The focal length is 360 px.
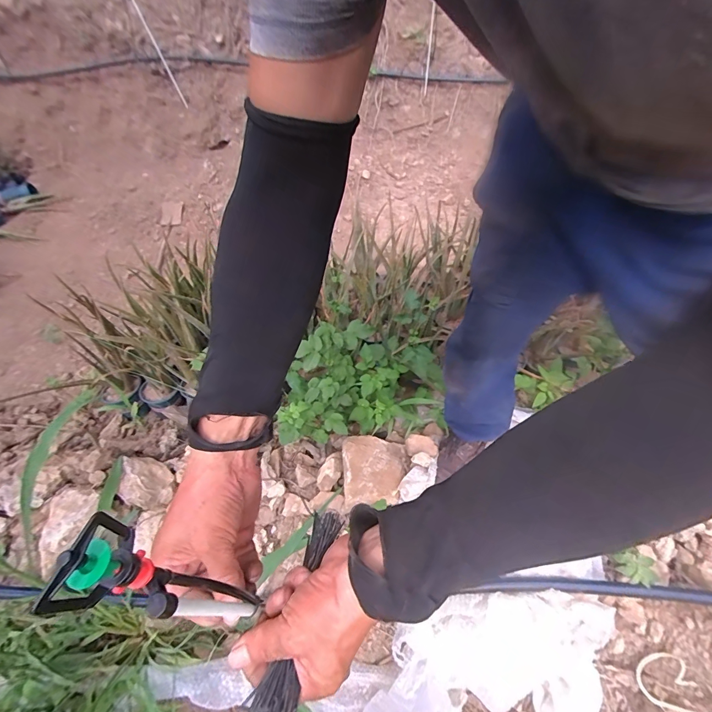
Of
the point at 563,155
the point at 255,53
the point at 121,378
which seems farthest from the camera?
the point at 121,378

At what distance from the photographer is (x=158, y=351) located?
1.121 meters

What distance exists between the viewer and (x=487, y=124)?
92.63 inches

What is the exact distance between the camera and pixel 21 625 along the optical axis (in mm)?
770

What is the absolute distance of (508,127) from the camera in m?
0.465

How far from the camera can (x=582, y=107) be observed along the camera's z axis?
0.263m

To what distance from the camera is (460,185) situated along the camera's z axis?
218.1 centimetres

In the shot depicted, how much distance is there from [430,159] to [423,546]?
2.610 metres

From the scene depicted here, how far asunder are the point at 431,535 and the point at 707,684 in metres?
1.111

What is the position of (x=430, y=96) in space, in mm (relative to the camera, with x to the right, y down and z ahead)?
(487, -1696, 2349)

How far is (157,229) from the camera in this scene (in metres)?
2.146

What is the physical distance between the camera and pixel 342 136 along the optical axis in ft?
0.955

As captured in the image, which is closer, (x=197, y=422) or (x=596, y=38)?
(x=596, y=38)

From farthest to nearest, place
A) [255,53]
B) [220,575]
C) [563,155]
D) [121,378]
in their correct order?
1. [121,378]
2. [563,155]
3. [220,575]
4. [255,53]

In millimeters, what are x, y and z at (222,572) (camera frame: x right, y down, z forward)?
(-99, 160, 266)

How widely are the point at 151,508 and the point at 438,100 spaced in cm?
276.2

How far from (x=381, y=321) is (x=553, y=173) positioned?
71.4 cm

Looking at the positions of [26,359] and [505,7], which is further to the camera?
[26,359]

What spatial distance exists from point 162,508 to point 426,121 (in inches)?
100.95

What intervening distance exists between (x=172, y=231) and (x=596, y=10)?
2.357m

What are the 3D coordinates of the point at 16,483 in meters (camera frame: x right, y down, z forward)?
(-0.823, 0.310, 0.871)

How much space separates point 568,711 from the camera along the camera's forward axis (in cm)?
69.2

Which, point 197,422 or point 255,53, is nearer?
point 255,53
